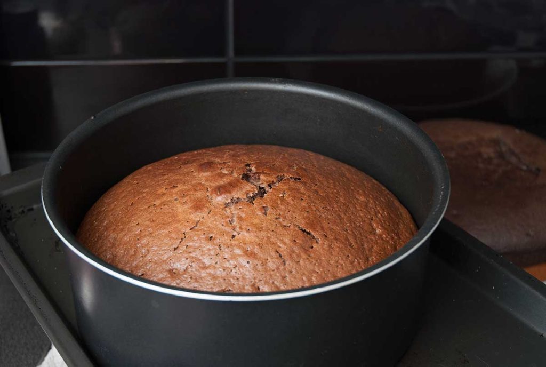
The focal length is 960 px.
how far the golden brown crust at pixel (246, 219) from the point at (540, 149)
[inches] Approx. 13.9 inches
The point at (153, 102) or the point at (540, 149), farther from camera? The point at (540, 149)
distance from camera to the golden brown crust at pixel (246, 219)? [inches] Approx. 20.6 inches
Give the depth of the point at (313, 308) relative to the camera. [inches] Approx. 18.2 inches
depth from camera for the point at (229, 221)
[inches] Approx. 20.6 inches
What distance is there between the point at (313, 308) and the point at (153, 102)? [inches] Approx. 7.4 inches
